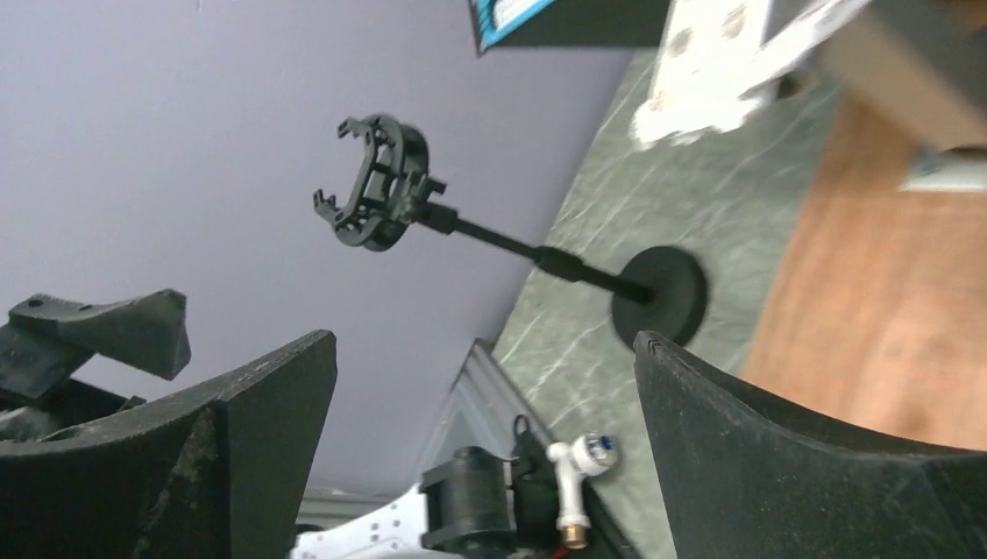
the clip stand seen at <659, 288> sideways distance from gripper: 6 in right
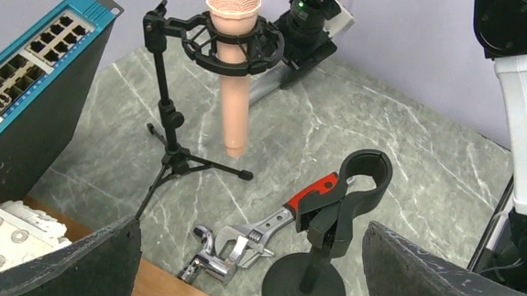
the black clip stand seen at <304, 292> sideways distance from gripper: 2 in right
